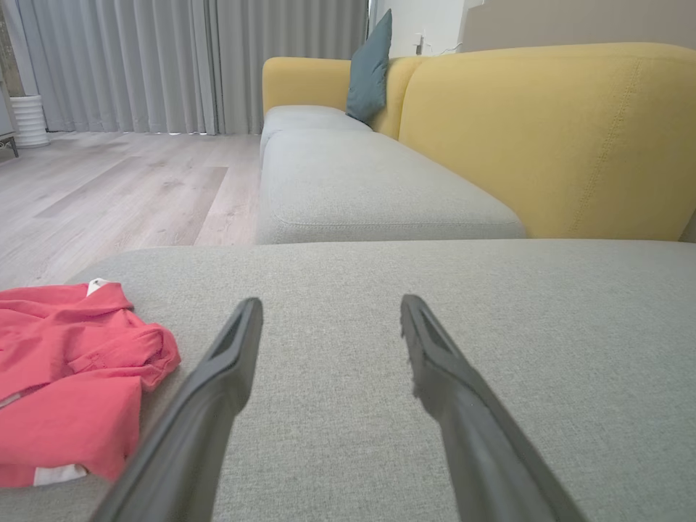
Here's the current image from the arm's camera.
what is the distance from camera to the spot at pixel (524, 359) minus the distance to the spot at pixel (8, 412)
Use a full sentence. The offset in depth of the spot at pixel (524, 359) relative to the spot at pixel (8, 412) is 12 cm.
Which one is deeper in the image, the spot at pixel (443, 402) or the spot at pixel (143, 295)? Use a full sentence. Ranking the spot at pixel (143, 295) and the spot at pixel (443, 402) by depth, the farther comes out as the spot at pixel (143, 295).
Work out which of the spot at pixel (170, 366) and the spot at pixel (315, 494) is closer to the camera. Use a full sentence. For the spot at pixel (170, 366) versus the spot at pixel (315, 494), closer to the camera is the spot at pixel (315, 494).
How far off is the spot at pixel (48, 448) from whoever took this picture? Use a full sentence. The distance from the camera to the spot at pixel (48, 448) is 17 cm.
